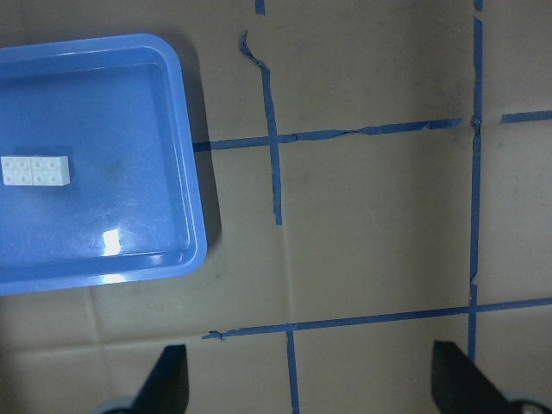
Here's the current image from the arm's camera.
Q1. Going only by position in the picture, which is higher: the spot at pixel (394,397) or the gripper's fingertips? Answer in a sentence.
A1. The gripper's fingertips are higher in the picture.

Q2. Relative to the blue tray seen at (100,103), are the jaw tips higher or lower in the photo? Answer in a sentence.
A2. In the photo, the jaw tips appear lower than the blue tray seen at (100,103).

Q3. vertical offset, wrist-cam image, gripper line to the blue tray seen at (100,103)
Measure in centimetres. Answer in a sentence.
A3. For the arm to point straight at the blue tray seen at (100,103), its up/down shift in the gripper's own frame is 14.1 cm up.

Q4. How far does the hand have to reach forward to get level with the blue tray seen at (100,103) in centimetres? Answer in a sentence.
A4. Measured along the approach axis, the fingertips are short of the blue tray seen at (100,103) by 30.4 cm.

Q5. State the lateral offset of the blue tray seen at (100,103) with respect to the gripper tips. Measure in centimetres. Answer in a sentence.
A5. For the fingers to line up with the blue tray seen at (100,103), the hand should shift 21.1 cm left.

